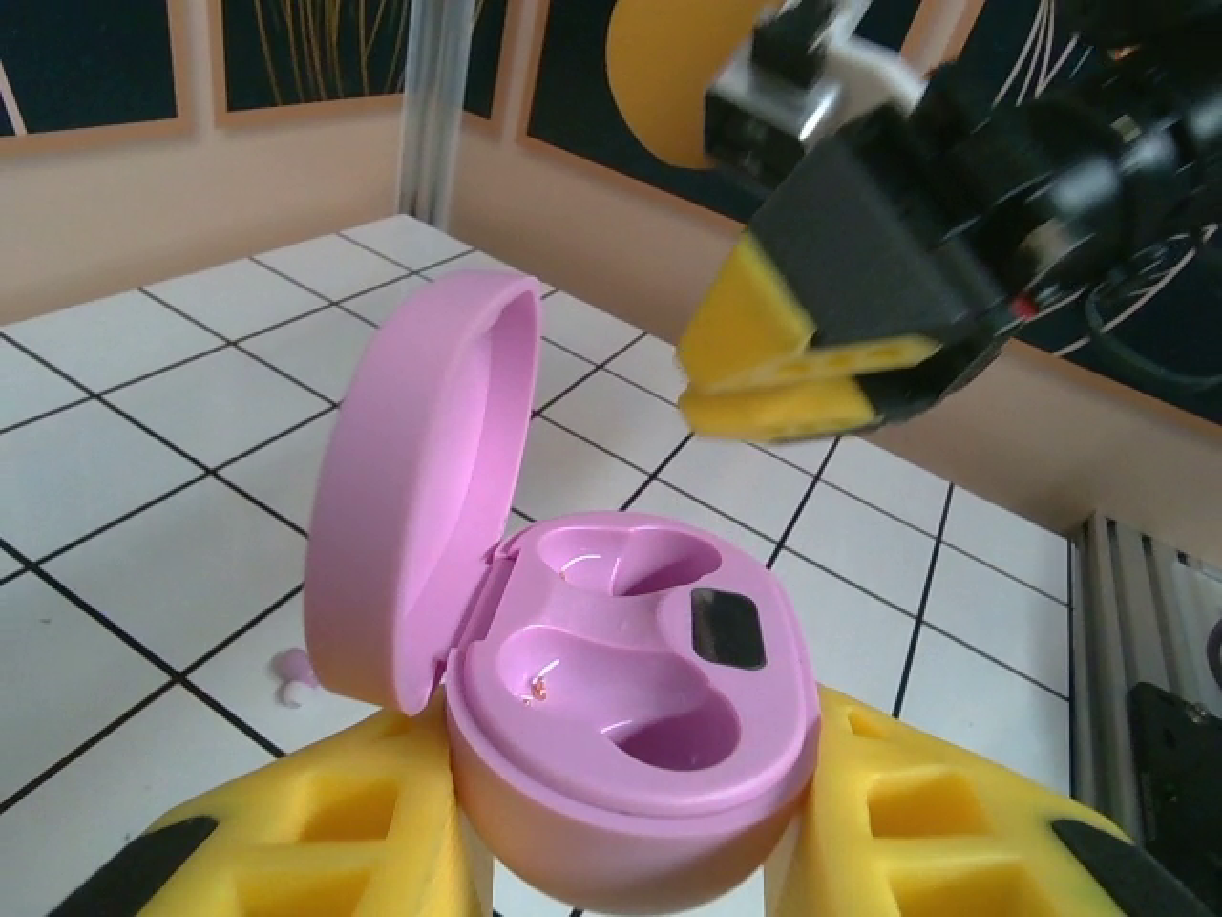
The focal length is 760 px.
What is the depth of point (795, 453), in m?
0.612
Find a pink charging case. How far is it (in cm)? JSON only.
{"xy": [621, 658], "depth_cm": 8.4}
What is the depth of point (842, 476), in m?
0.601
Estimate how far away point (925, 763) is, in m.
0.070
